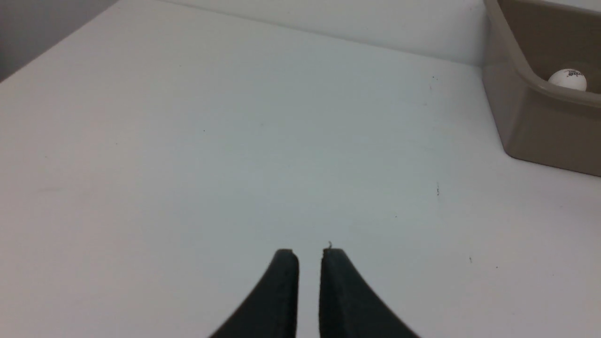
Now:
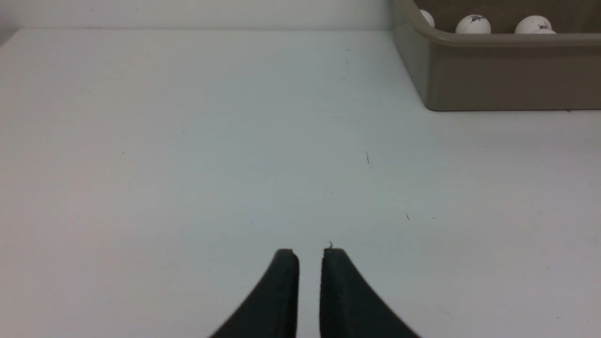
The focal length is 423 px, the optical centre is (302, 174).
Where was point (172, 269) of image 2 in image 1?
[230, 254]
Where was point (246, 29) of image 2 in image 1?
[335, 37]
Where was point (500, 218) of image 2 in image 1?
[566, 284]
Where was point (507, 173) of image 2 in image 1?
[580, 239]
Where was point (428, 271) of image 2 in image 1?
[483, 320]
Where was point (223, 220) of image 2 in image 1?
[285, 218]
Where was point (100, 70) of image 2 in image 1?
[193, 49]
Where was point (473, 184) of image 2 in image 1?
[543, 242]
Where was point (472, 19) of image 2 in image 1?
[569, 73]
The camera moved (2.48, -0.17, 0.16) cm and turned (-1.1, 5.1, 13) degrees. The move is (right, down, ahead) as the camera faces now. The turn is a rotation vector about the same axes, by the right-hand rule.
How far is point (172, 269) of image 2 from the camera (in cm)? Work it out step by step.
Same point in image 1: (230, 254)
Lens distortion: small
With the camera's turn undone = (230, 254) rotated by (1.1, -5.1, -13) degrees = (211, 266)
Shift in x = 211 − 172 = 39 px
Pixels from centre = 211 − 302 = -91 px
Depth = (focal length × move right − pixels from centre × move ahead) ÷ shift = (423 × 2.48 − (-91) × 0.16) ÷ 39 = (1049.04 − (-14.56)) ÷ 39 = 1063.6 ÷ 39 = 27.3 cm
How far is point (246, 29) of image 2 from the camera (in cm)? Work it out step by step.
Same point in image 1: (335, 37)
Lens distortion: small
With the camera's turn undone = (335, 37) rotated by (1.1, -5.1, -13) degrees = (265, 28)
Shift in x = 265 − 246 = 19 px
Pixels from centre = 265 − 302 = -37 px
Depth = (focal length × move right − pixels from centre × move ahead) ÷ shift = (423 × 2.48 − (-37) × 0.16) ÷ 19 = (1049.04 − (-5.92)) ÷ 19 = 1054.96 ÷ 19 = 55.5 cm
